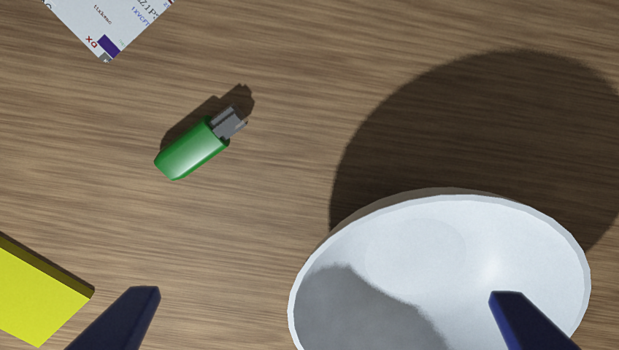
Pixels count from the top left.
How far is pixel <37, 32> from where the picture was taken?
=> ~178 millimetres
i need the depth for pixel <146, 110>
=> ~196 millimetres
Let me know whether pixel <384, 239> is farther from the camera than 100 millimetres.
=> Yes
